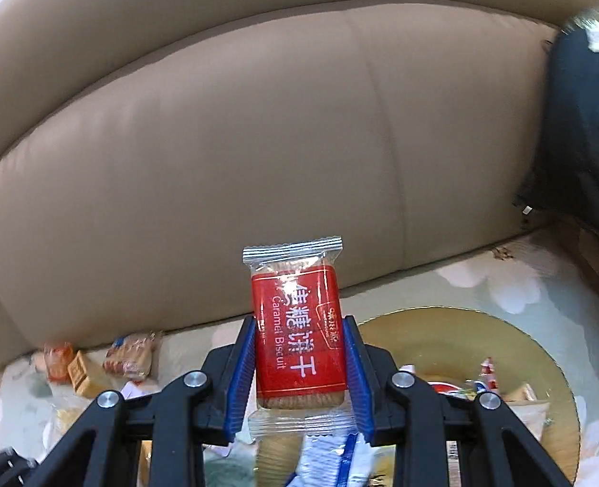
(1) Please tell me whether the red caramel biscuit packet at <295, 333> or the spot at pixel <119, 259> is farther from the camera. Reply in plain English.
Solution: The spot at pixel <119, 259> is farther.
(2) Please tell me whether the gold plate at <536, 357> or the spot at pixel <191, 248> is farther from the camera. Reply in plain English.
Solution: The spot at pixel <191, 248> is farther.
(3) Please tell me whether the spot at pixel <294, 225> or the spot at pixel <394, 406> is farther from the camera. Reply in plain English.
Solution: The spot at pixel <294, 225> is farther.
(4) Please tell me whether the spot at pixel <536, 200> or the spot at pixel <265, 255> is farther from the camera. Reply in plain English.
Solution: The spot at pixel <536, 200> is farther.
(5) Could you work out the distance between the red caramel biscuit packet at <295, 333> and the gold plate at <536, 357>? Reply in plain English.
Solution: Around 23.0 cm, point to point.
